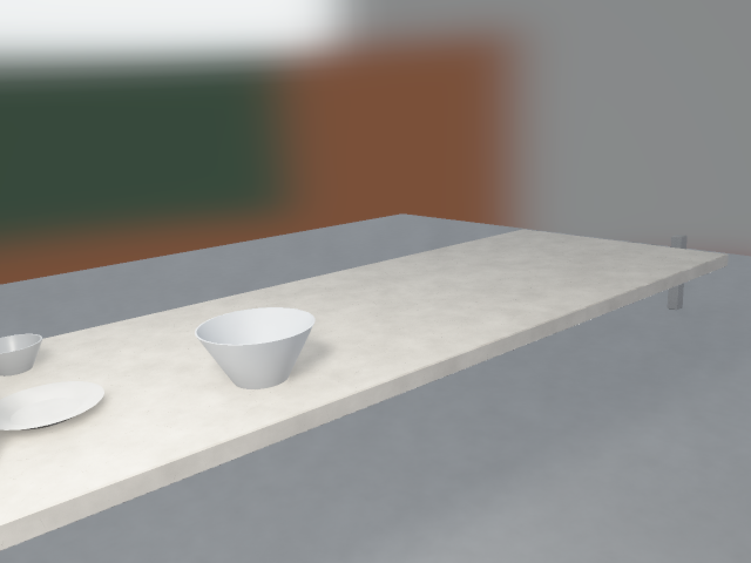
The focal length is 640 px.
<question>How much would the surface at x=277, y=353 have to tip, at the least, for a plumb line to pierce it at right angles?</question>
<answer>61 degrees</answer>
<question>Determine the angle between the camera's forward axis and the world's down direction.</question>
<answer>76 degrees</answer>
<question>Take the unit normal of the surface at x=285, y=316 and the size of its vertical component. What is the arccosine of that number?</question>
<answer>62 degrees</answer>
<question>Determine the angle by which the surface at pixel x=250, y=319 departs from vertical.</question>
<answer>28 degrees</answer>
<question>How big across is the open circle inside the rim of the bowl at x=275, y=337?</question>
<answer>6.6 inches</answer>
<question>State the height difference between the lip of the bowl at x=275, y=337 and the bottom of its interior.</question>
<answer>3.0 inches</answer>
